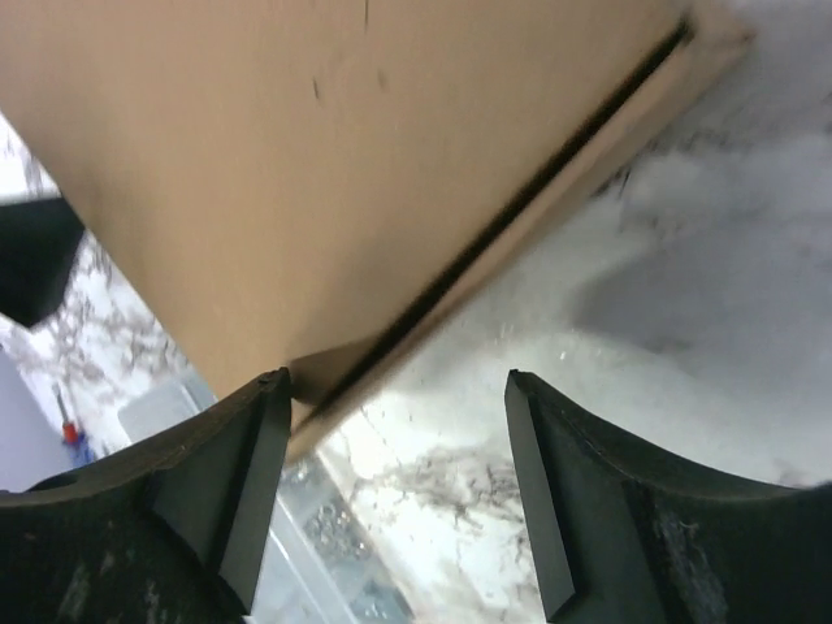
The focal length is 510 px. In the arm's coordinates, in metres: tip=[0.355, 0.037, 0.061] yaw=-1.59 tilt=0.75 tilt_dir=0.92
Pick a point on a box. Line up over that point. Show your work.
Box: pixel (310, 174)
Spot straight below the gripper: (481, 323)
Offset right in the image ≈ -0.015 m
Offset up in the image ≈ 0.061 m
Image right, in the arm's axes = (cos(yaw), sin(yaw)) = (cos(-1.59), sin(-1.59)) = (-0.019, -1.000)
Image up, in the arm's axes = (-sin(yaw), cos(yaw)) = (1.000, -0.019)
Move = offset right · image right + offset up · image up = -0.015 · (-0.019, -1.000) + 0.061 · (1.000, -0.019) = (0.061, 0.014) m
New position = tip + move = (0.355, 0.037) + (0.061, 0.014) = (0.416, 0.051) m
Length of the move = √(0.061² + 0.014²) = 0.063 m
Lined up to begin with (within 0.02 m)? 0.063 ≥ 0.02, so no
